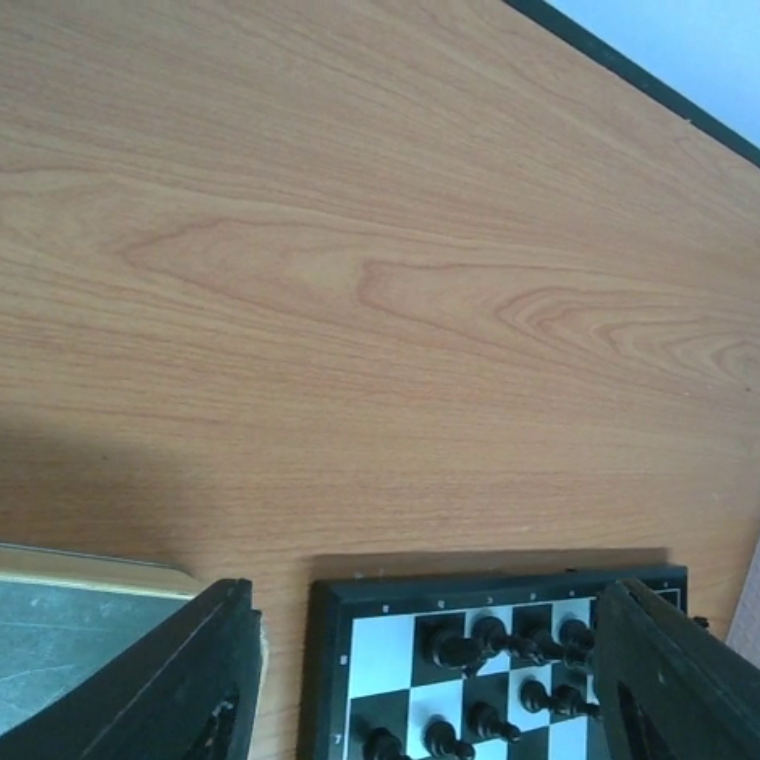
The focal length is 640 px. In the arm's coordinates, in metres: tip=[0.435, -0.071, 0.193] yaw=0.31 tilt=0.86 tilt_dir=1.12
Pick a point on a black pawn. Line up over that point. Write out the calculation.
Black pawn: at (442, 736)
Going straight down, the gripper lands at: (131, 539)
Offset right in the image: about 0.133 m
Offset up in the image: about -0.094 m
Image right, in the arm's axes = (cos(yaw), sin(yaw)) = (cos(0.31), sin(0.31)) = (0.952, 0.305)
Image up, in the arm's axes = (-sin(yaw), cos(yaw)) = (-0.305, 0.952)
Move = offset right * image right + offset up * image up = 0.133 * (0.952, 0.305) + (-0.094) * (-0.305, 0.952) = (0.155, -0.049) m
New position = tip + move = (0.435, -0.071) + (0.155, -0.049) = (0.590, -0.120) m
Length of the move = sqrt(0.155^2 + (-0.049)^2) = 0.163 m
Lined up before moving (within 0.02 m)? 0.163 >= 0.02, so no
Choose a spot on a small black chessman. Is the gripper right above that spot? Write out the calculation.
Small black chessman: at (437, 675)
Going straight down, the gripper lands at: (131, 539)
Offset right in the image: about 0.135 m
Offset up in the image: about -0.068 m
Image right, in the arm's axes = (cos(yaw), sin(yaw)) = (cos(0.31), sin(0.31)) = (0.952, 0.305)
Image up, in the arm's axes = (-sin(yaw), cos(yaw)) = (-0.305, 0.952)
Move = offset right * image right + offset up * image up = 0.135 * (0.952, 0.305) + (-0.068) * (-0.305, 0.952) = (0.149, -0.024) m
New position = tip + move = (0.435, -0.071) + (0.149, -0.024) = (0.584, -0.095) m
Length of the move = sqrt(0.149^2 + (-0.024)^2) = 0.151 m
Lined up (within 0.02 m)? 0.151 >= 0.02, so no
